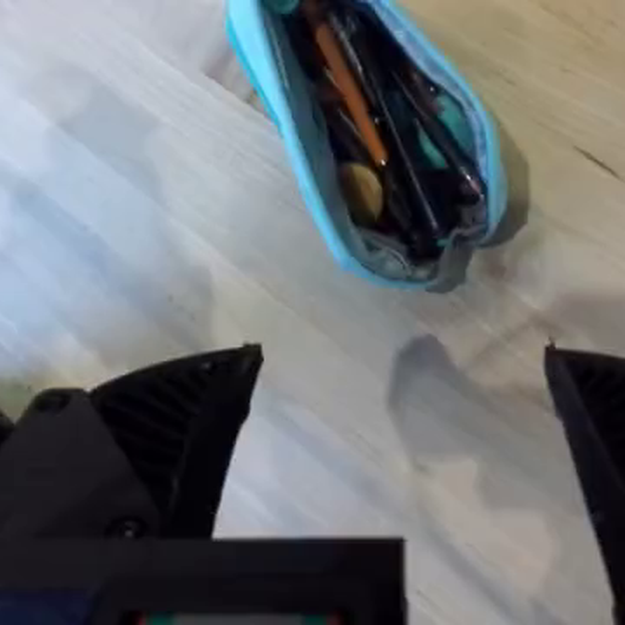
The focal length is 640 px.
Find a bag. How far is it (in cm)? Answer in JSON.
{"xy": [268, 78], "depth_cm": 31.1}
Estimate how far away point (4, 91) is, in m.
0.47
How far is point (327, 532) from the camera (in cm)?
40.9
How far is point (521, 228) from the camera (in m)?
0.38
